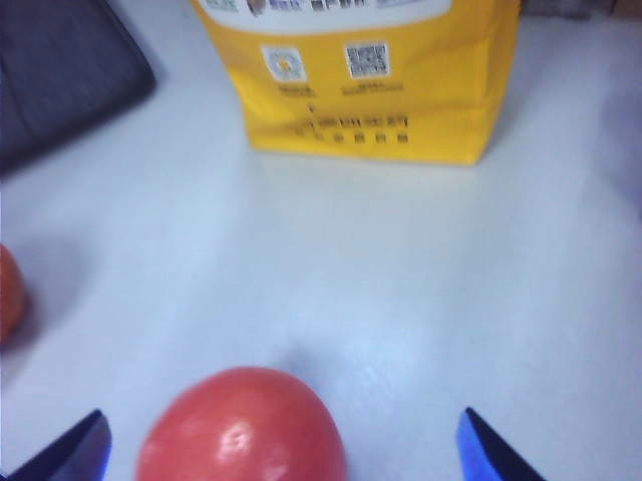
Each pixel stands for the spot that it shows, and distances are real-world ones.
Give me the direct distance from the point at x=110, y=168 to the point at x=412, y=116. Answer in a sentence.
As the crow flies, the point at x=110, y=168 to the point at x=412, y=116 is 0.220 m.
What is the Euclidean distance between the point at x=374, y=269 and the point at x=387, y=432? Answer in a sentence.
The point at x=374, y=269 and the point at x=387, y=432 are 0.085 m apart.
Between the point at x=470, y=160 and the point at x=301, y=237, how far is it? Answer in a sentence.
A straight line from the point at x=301, y=237 to the point at x=470, y=160 would be 0.113 m long.
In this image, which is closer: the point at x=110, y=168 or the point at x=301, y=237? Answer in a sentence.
Of the point at x=110, y=168 and the point at x=301, y=237, the one in front from the camera's view is the point at x=301, y=237.
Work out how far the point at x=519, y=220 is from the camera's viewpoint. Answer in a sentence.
The distance from the camera to the point at x=519, y=220 is 0.255 m.
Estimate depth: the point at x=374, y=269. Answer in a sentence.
The point at x=374, y=269 is at a depth of 0.254 m.
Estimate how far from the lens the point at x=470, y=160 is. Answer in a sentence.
Seen from the camera, the point at x=470, y=160 lies at a depth of 0.278 m.
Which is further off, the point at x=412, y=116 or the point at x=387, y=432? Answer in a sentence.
Looking at the point at x=412, y=116 and the point at x=387, y=432, the one further back is the point at x=412, y=116.
